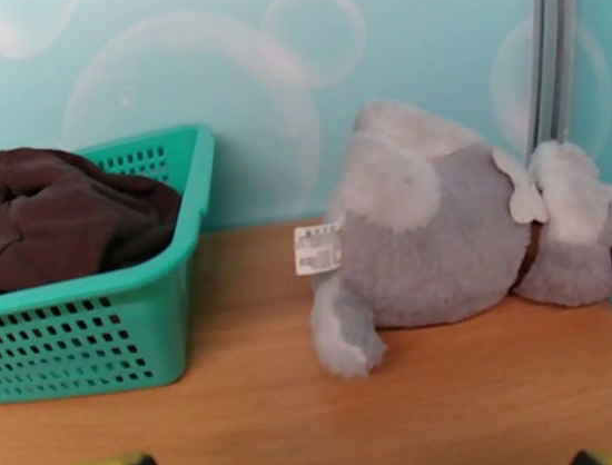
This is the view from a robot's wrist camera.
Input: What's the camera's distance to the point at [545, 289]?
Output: Maybe 27.4cm.
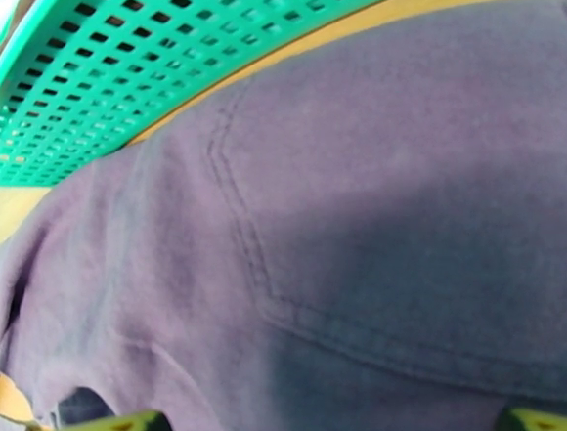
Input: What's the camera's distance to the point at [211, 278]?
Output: Maybe 15.2cm.
